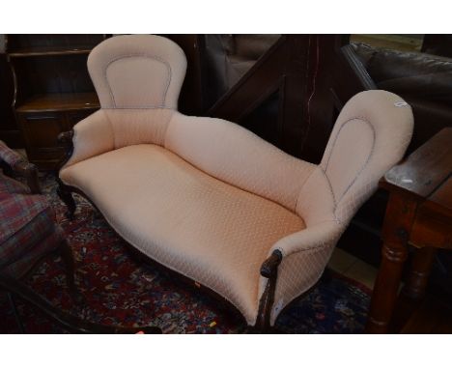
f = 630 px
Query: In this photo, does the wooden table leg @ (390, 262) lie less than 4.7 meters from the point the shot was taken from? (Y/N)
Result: Y.
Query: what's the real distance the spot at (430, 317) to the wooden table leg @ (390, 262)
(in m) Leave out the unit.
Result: 0.6
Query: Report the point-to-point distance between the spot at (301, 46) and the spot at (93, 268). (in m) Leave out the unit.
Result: 1.7
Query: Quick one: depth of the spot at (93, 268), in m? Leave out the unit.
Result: 3.7
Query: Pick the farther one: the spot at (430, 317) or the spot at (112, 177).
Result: spot at (112, 177)
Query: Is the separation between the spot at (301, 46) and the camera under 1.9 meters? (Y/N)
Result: N.
